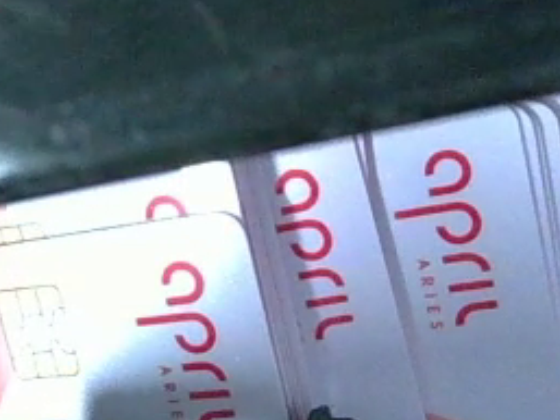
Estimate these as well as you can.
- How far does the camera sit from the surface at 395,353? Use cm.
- 10.3 cm.
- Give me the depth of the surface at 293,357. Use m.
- 0.100 m.
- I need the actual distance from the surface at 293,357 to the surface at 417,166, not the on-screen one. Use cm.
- 2.6 cm.
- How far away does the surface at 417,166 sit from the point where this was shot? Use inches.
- 3.8 in.
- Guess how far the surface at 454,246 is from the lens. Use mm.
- 100 mm.
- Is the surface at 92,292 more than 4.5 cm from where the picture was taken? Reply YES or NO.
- YES.
